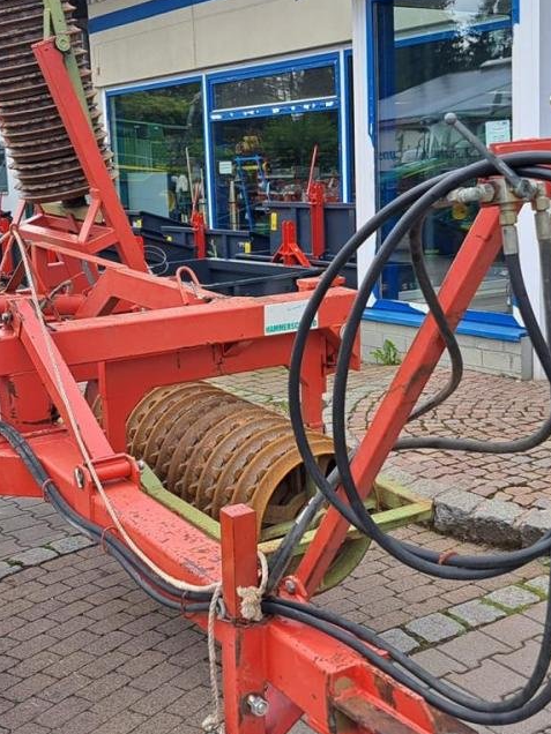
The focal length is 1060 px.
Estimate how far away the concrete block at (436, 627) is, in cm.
386.9
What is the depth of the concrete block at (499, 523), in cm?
451.6
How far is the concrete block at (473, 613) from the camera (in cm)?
398.0
